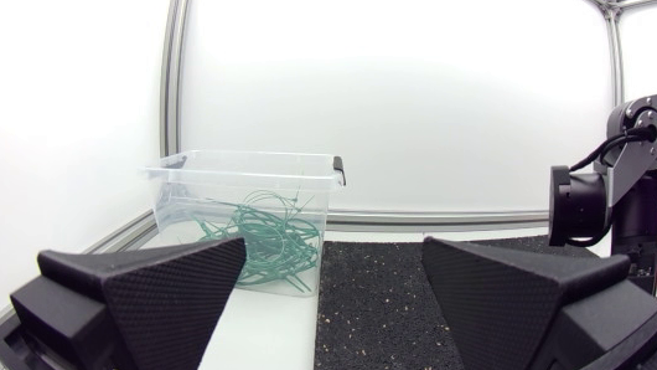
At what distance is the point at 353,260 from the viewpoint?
0.458 m

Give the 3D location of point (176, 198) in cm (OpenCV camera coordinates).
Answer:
(-19.8, 1.9, 33.0)

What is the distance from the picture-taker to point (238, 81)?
0.575m

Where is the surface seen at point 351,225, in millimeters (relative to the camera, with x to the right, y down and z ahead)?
(50, 88, 609)

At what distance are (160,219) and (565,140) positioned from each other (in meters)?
0.973

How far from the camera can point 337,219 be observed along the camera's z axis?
0.606m

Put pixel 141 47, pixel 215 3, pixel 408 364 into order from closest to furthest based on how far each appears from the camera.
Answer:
pixel 408 364 → pixel 141 47 → pixel 215 3

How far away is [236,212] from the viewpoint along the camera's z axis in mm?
330

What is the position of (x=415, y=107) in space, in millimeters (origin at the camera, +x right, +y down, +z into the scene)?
(194, -171, 586)

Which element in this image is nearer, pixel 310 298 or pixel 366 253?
pixel 310 298

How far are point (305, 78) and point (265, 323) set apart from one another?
0.477m

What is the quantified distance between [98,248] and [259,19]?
0.564 meters

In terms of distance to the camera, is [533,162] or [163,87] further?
[533,162]

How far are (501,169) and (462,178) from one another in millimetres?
117

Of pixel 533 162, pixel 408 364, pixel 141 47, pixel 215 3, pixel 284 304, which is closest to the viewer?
pixel 408 364

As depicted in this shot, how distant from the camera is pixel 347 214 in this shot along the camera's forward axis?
0.610m

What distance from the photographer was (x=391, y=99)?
0.583m

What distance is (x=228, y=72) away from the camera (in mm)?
569

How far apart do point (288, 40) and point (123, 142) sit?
40.6 cm

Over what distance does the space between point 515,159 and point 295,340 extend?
0.659 meters

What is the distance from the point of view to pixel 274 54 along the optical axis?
0.559m

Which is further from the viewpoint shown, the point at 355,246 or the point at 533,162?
the point at 533,162

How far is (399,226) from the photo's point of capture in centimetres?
60.8
